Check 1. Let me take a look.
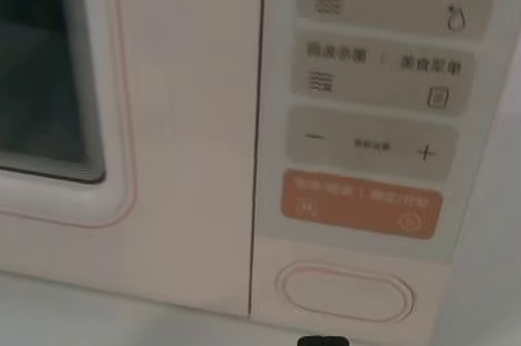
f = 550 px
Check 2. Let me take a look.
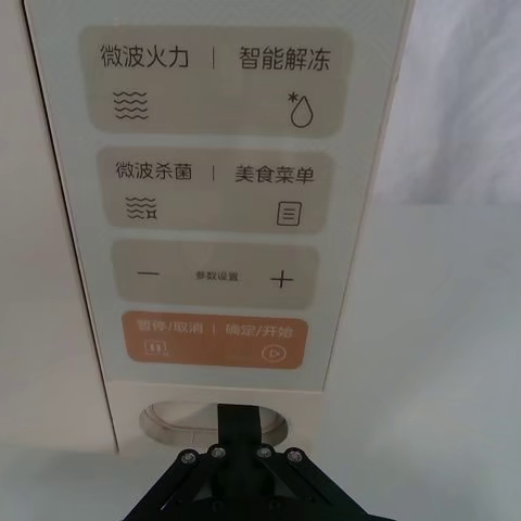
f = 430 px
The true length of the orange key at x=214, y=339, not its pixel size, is 5.8 cm.
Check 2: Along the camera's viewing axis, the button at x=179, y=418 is 16.9 cm out.
